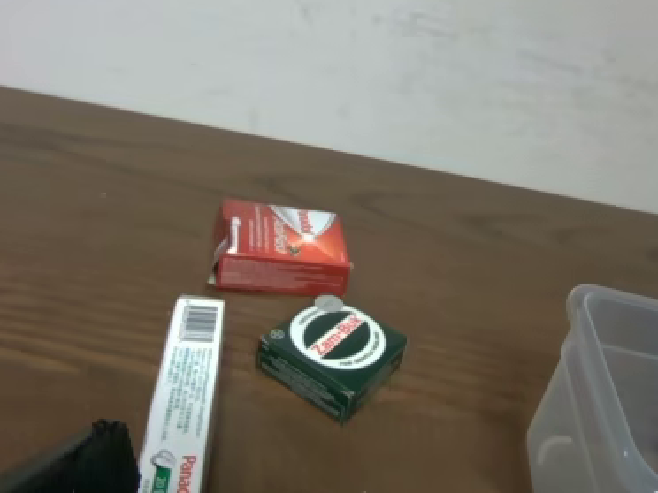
[request] Is pixel column 558, row 446 less than 20 cm from the camera? Yes or no?
[reply] No
[request] For the log: distance between pixel column 128, row 393 and pixel column 614, row 96?
[reply] Approx. 52.7 cm
[request] For this image, determine the depth of pixel column 563, row 329.
[reply] Approx. 42.2 cm
[request] Along the viewing direction, how far away is pixel column 128, row 393?
[reply] Approx. 31.1 cm
[request] how far is it pixel column 453, row 147 to pixel column 558, row 446
[reply] Approx. 39.1 cm
